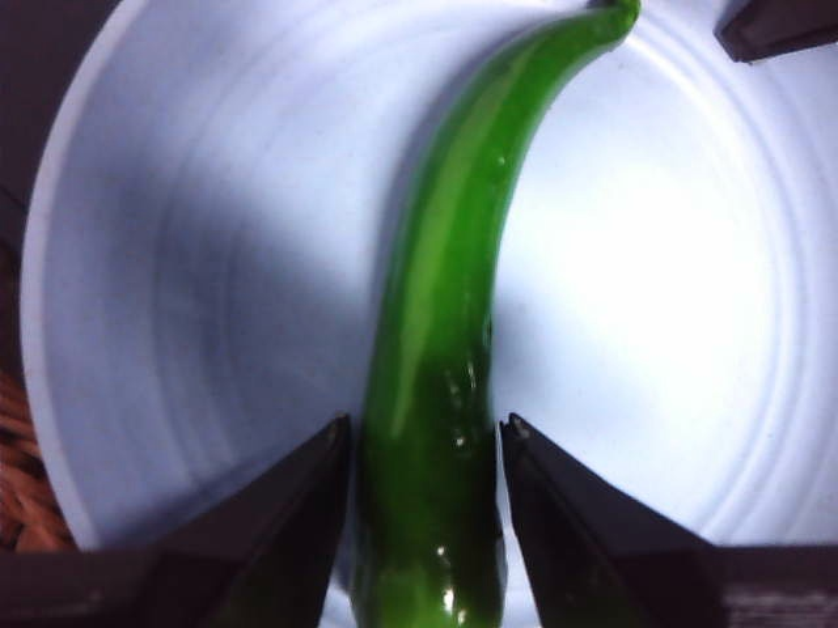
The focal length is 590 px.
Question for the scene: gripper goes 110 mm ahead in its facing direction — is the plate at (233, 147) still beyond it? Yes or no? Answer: no
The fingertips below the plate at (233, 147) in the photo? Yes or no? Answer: yes
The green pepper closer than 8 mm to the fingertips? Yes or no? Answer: no
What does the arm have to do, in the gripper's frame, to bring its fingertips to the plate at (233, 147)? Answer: 48 mm to the left / 58 mm up / 44 mm forward
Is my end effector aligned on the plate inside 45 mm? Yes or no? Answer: no
